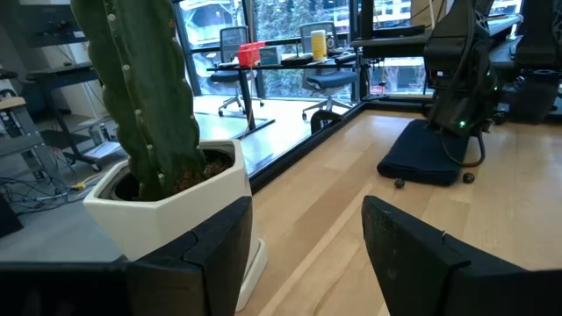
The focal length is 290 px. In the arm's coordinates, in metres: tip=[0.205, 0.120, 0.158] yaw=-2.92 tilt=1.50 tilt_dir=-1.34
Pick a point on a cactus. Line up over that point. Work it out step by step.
Cactus: at (127, 26)
Spot straight below the gripper: below the picture
Gap right in the picture ~ -0.109 m
Gap up in the picture ~ 0.121 m
Picture right, in the arm's axes = (cos(yaw), sin(yaw)) = (cos(-2.92), sin(-2.92)) = (-0.976, -0.220)
Picture up, in the arm's axes = (-sin(yaw), cos(yaw)) = (0.220, -0.976)
Move = gap right * picture right + gap up * picture up = -0.109 * (-0.976, -0.220) + 0.121 * (0.220, -0.976) = (0.133, -0.094) m
New position = tip + move = (0.205, 0.120) + (0.133, -0.094) = (0.338, 0.026) m
Length of the move = sqrt(0.133**2 + (-0.094)**2) = 0.163 m
Lined up before moving (within 0.02 m)? 0.163 >= 0.02, so no
